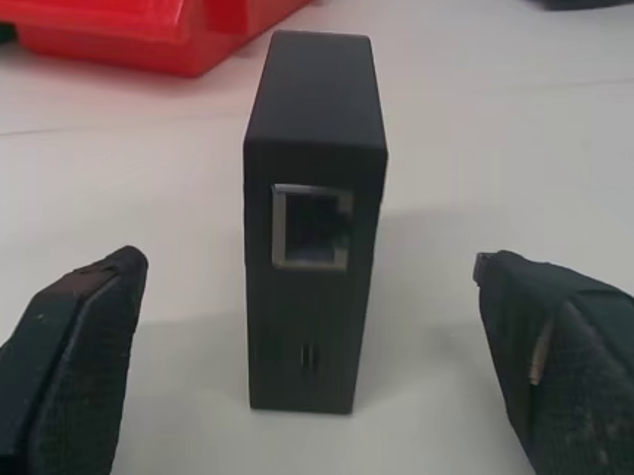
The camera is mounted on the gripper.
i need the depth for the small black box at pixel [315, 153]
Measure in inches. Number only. 3.1
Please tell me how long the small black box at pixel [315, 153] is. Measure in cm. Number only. 7.2
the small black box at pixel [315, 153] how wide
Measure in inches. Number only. 0.8
